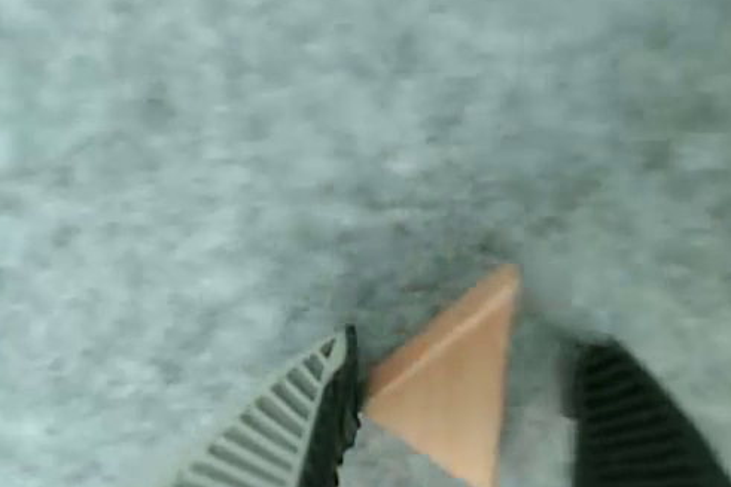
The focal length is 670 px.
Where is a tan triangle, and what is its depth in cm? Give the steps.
Position in the image: (436, 390)
Opposite edges: (375, 368), (503, 382)
Apparent size = √((503 - 375)² + (382 - 368)²) = 129 px
Actual size ≈ 2.2 cm
Depth = focal length · actual size / apparent size = 670 · 2.2 / 129 = 11.4 cm
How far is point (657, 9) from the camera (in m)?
0.088
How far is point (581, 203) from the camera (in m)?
0.101
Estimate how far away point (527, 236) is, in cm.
10.4
